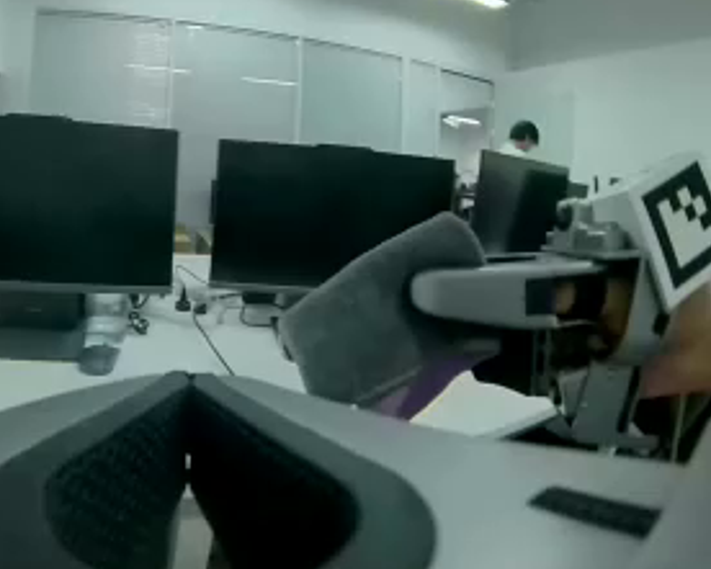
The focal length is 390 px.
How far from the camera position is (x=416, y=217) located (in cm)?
92.2

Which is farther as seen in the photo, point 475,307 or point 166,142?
point 166,142

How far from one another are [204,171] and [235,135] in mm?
423

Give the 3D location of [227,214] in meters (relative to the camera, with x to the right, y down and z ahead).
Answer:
(-0.255, -0.139, 0.770)

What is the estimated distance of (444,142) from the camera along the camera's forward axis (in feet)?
14.19

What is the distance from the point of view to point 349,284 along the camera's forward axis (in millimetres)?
242

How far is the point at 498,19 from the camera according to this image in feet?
14.38

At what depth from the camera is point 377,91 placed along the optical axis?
3.68 m

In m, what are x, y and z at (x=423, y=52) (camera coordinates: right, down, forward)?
(0.881, -2.355, 3.887)

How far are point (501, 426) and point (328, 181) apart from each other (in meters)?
0.56

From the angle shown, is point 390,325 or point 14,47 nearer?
point 390,325

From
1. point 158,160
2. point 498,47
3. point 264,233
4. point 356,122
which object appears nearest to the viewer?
point 158,160

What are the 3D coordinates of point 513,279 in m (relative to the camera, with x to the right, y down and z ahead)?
(0.086, -0.001, 0.229)

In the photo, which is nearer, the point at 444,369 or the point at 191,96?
the point at 444,369

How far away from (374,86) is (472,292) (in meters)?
3.91

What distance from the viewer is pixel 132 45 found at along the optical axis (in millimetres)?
2352

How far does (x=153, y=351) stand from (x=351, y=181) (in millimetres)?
544

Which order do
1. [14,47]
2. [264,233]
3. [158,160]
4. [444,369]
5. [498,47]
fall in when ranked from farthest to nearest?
[498,47]
[14,47]
[264,233]
[158,160]
[444,369]

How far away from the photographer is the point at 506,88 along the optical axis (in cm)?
448.6

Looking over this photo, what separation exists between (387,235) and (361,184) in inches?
5.16

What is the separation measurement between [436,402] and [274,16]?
3.42 metres

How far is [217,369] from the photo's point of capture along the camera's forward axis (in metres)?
0.71

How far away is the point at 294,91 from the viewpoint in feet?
10.64
